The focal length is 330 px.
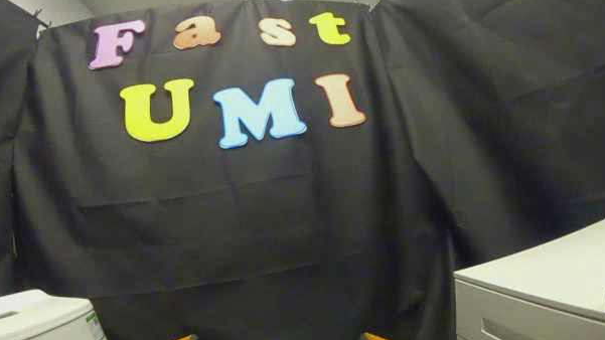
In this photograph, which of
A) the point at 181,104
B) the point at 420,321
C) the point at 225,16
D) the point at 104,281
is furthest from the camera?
the point at 225,16

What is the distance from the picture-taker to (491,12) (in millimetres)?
958

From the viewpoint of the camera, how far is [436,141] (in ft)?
3.963

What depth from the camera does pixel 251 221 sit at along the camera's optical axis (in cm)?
119.7

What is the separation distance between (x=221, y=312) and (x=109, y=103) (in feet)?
3.527

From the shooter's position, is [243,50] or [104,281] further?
[243,50]

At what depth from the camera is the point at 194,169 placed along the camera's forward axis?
121.6 centimetres

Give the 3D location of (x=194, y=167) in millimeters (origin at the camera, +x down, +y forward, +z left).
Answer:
(-17, 1219, 412)

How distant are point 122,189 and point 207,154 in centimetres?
36.9

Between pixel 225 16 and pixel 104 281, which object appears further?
pixel 225 16

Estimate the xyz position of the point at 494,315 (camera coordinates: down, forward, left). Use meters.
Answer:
(0.217, 0.350, -0.265)

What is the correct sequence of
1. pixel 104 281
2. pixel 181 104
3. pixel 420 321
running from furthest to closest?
pixel 181 104 > pixel 420 321 > pixel 104 281

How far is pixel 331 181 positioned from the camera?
1324 millimetres

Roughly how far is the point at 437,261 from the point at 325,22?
146.6cm

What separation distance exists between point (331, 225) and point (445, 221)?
1.481 ft

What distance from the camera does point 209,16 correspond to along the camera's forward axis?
1.508 m

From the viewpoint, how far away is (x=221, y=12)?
1530 millimetres

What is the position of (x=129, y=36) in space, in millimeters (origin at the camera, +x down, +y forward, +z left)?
(-789, 1358, 843)

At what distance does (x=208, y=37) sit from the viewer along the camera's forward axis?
145.8 cm

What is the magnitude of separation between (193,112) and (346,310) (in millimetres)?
1100

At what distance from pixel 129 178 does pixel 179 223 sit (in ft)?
0.934

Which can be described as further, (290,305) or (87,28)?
(87,28)

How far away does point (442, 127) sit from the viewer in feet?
3.910
